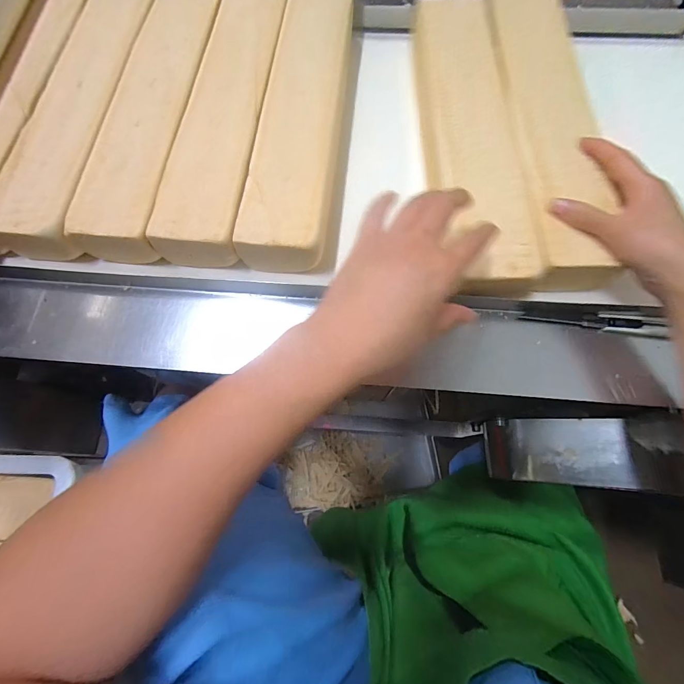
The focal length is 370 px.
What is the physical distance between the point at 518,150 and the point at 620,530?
1.228m

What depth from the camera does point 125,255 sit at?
0.347m

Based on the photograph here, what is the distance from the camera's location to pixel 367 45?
1.542 feet

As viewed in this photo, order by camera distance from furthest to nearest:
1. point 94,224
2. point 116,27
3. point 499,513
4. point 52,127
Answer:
point 499,513 > point 116,27 > point 52,127 > point 94,224

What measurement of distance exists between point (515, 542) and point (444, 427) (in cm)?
68.1

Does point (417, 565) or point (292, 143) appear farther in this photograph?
point (417, 565)

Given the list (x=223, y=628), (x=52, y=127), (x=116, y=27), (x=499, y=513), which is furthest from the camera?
(x=499, y=513)

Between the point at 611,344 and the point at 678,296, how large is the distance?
0.330 feet

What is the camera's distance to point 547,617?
0.409m

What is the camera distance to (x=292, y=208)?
324mm

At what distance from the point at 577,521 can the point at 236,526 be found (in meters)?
0.498

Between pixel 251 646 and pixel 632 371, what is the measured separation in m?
0.399

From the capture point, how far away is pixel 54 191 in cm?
32.6

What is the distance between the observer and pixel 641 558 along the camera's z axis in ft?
3.528

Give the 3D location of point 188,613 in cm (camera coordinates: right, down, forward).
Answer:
(-8.7, 15.2, 20.6)

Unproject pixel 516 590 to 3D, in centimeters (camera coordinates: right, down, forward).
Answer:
(19.9, 28.4, 43.9)

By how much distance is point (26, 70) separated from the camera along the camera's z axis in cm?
37.3

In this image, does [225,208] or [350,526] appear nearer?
[225,208]

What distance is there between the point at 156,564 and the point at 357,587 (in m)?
0.241

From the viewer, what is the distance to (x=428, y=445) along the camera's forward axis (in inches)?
45.91

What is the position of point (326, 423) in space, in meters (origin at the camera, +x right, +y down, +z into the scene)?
(-0.051, 0.259, 1.177)

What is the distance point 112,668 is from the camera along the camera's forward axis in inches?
6.59

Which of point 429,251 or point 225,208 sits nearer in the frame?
point 429,251
